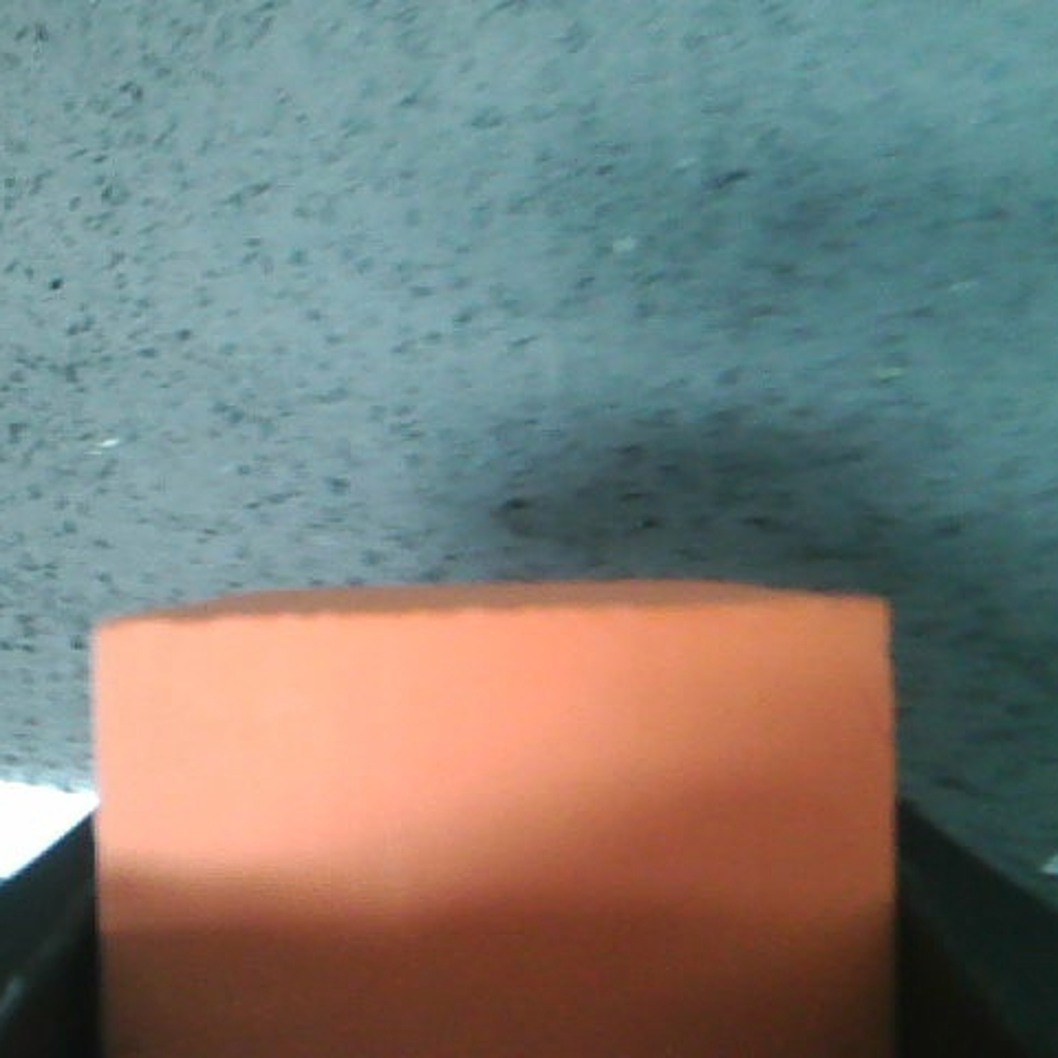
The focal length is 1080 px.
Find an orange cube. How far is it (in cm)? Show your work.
Location: (494, 805)
Edge pixels: (95, 819), (893, 819)
Apparent size = 893 − 95 = 798 px
Physical size ≈ 5.7 cm
Depth = focal length × physical size ÷ apparent size = 1080 × 5.7 ÷ 798 = 7.7 cm
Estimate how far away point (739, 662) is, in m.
0.08
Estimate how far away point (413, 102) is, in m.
0.20
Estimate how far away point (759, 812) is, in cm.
7.6
